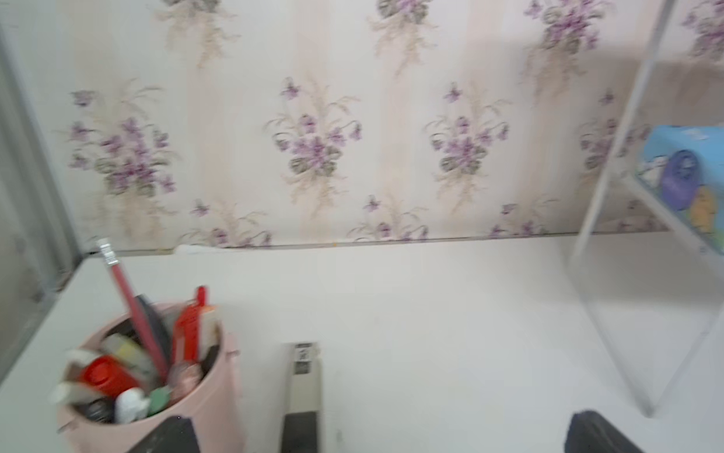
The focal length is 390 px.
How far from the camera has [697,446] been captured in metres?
0.340

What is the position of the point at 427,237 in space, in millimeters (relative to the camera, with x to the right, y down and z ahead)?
(104, 15, 610)

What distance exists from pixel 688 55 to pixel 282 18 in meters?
0.543

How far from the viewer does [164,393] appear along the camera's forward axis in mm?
233

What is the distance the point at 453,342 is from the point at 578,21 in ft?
1.308

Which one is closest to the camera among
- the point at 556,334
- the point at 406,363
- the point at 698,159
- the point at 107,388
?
the point at 107,388

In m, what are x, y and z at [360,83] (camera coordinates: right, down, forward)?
(0.000, -0.164, 0.474)

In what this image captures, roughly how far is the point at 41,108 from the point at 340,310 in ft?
1.255

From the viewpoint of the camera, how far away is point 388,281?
503 mm

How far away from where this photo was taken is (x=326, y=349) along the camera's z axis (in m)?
0.417

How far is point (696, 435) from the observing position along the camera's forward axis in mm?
348

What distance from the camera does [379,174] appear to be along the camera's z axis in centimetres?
54.3

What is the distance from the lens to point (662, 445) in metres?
0.341

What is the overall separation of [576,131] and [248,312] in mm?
504

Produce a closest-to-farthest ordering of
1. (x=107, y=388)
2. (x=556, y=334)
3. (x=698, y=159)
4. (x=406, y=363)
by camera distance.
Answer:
1. (x=107, y=388)
2. (x=698, y=159)
3. (x=406, y=363)
4. (x=556, y=334)

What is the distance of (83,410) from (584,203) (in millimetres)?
665

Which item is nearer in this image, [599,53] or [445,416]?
[445,416]

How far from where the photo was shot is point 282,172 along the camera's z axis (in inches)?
20.43

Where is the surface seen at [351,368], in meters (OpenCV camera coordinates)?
(-0.009, 0.131, 0.398)

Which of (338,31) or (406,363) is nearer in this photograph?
(406,363)

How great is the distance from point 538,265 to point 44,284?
628 mm

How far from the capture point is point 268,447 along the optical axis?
1.102 feet

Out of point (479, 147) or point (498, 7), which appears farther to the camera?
point (479, 147)
